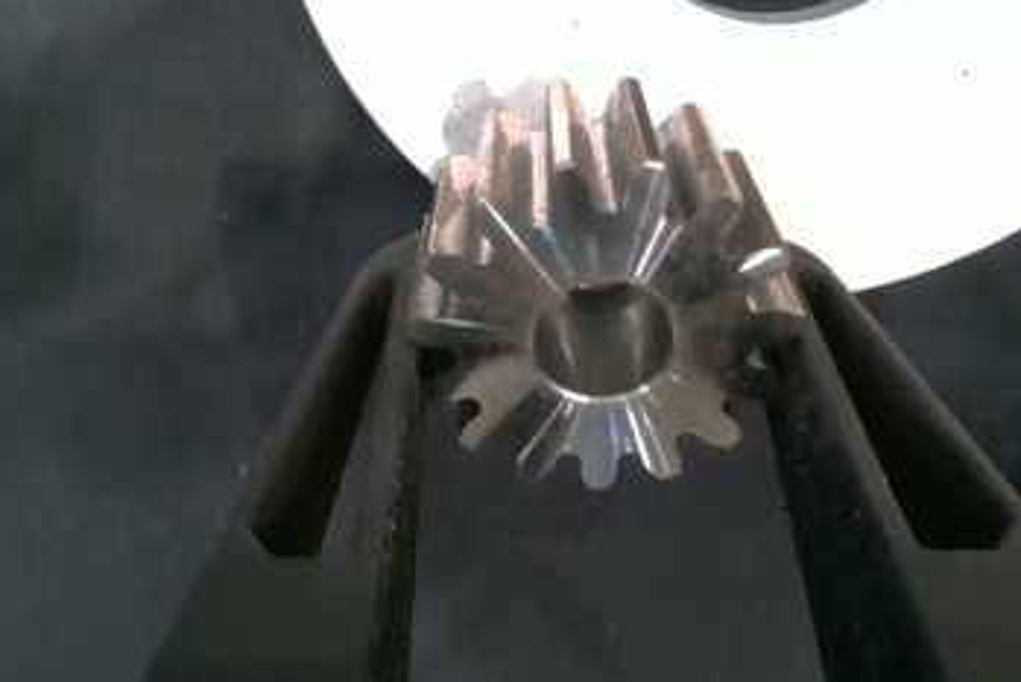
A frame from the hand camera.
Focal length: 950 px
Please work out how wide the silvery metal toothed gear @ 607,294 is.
3.9 cm wide.
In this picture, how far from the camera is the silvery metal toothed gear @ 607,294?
I'd estimate 10.3 cm.
